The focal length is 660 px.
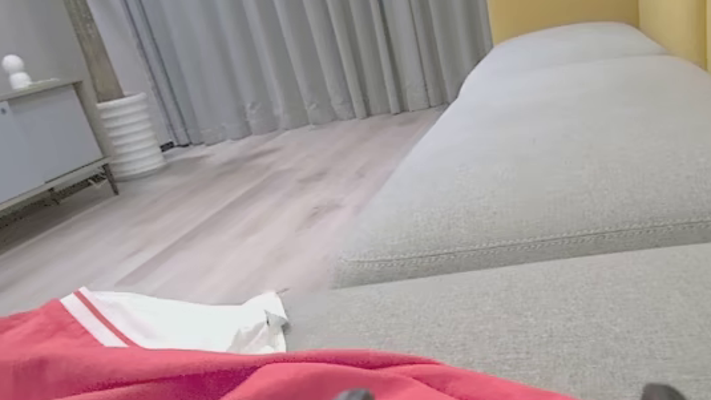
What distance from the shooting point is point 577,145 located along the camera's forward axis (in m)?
0.779

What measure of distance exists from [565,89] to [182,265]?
1.265 meters

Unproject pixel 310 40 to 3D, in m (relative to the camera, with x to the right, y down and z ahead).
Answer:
(-0.219, -0.844, 4.003)

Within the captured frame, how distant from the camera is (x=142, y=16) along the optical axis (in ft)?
13.830

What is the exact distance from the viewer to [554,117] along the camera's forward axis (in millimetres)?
954

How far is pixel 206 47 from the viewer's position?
4174mm

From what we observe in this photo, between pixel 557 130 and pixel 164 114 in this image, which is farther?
pixel 164 114

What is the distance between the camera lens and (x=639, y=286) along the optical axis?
14.37 inches

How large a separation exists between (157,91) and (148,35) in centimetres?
29.4

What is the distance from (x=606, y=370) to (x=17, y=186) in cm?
282.6

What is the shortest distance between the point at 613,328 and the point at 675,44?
1622mm

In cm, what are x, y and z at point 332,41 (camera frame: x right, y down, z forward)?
(-9.8, -83.7, 396.6)

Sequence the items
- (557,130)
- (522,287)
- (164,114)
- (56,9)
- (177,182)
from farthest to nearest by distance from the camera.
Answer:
(164,114)
(56,9)
(177,182)
(557,130)
(522,287)

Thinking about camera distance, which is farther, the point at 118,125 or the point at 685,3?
the point at 118,125

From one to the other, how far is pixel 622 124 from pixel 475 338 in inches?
23.61

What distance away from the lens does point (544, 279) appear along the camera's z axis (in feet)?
1.357

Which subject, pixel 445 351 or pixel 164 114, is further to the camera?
pixel 164 114

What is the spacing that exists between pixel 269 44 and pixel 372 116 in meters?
0.665

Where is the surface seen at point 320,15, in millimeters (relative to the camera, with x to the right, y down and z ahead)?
(-156, -962, 3943)

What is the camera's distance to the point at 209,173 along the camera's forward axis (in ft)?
10.752

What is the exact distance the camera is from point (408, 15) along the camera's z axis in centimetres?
381.6

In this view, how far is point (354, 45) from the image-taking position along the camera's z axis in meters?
3.945

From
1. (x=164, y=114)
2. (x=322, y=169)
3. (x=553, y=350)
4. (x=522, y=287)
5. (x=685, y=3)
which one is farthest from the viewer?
(x=164, y=114)
